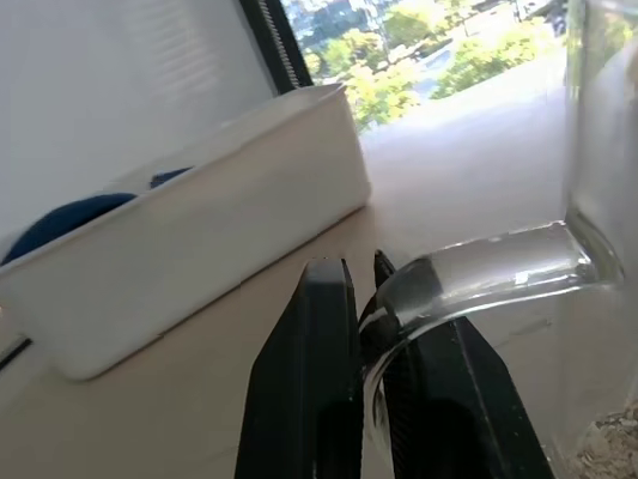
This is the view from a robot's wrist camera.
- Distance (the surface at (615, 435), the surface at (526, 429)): 87 millimeters.
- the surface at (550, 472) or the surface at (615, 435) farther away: The surface at (615, 435).
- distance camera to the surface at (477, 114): 442 millimeters.
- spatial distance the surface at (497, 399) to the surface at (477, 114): 421 millimeters.
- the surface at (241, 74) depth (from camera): 804 millimeters.
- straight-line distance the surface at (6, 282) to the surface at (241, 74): 632 millimeters.
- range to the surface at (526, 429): 61 millimeters.
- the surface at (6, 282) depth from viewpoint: 248 millimeters.
